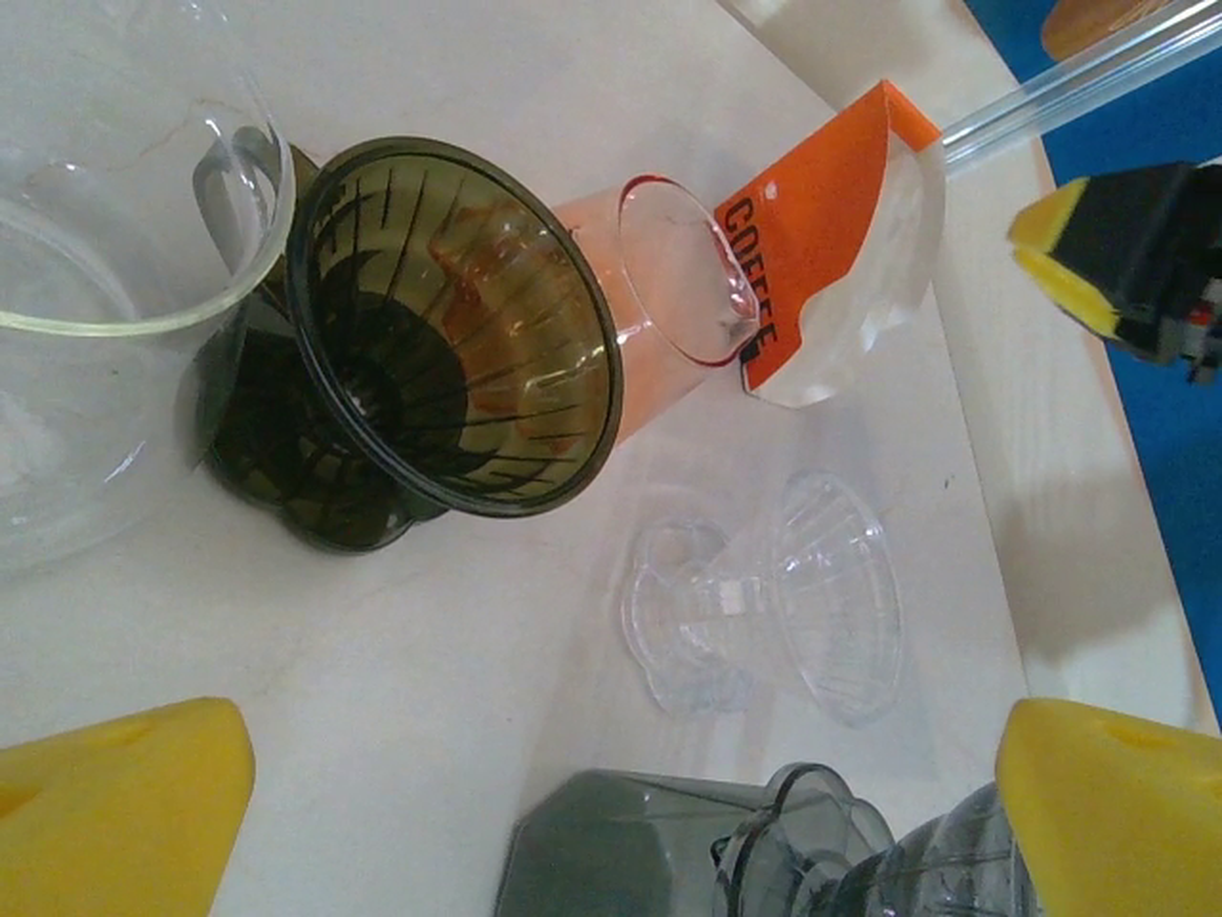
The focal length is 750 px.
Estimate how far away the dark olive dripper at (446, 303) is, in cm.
23.5
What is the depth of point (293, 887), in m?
0.206
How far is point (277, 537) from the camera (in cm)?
22.8
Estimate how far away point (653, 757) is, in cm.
31.7
